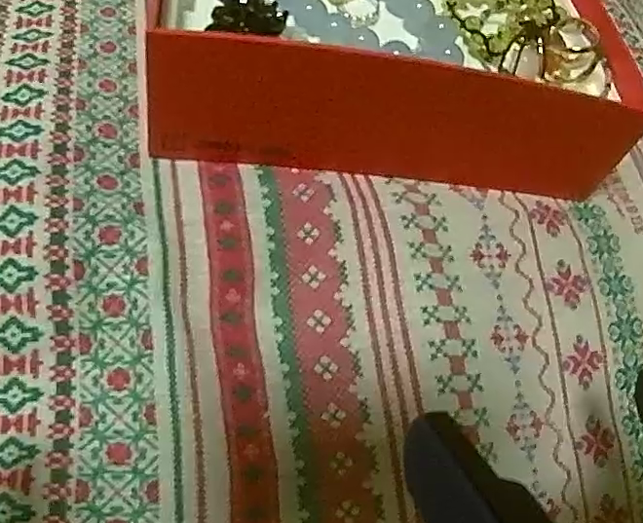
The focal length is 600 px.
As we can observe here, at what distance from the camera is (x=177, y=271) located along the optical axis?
179mm

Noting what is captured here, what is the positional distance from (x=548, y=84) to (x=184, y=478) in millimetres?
160

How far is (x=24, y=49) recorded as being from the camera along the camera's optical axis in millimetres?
201

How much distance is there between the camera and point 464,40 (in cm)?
21.0

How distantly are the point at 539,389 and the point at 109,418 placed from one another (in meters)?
0.138

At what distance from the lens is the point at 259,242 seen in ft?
0.625

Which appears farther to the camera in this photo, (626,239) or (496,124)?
(626,239)

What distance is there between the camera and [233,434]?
16.3 centimetres

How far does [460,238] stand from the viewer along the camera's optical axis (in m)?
0.208

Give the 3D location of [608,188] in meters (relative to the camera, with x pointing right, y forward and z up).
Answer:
(0.129, 0.242, 0.030)

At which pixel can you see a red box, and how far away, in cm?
(381, 120), 18.8 cm

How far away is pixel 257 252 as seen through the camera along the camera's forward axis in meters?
0.189

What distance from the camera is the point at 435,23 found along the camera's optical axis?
20.2cm

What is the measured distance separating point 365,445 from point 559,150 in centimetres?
12.4

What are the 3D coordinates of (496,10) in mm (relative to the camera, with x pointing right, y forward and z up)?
(76, 222, 99)

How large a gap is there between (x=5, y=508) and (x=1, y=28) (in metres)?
0.184

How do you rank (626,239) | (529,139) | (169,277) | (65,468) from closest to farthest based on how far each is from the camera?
(65,468), (169,277), (529,139), (626,239)

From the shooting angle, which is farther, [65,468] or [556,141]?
[556,141]
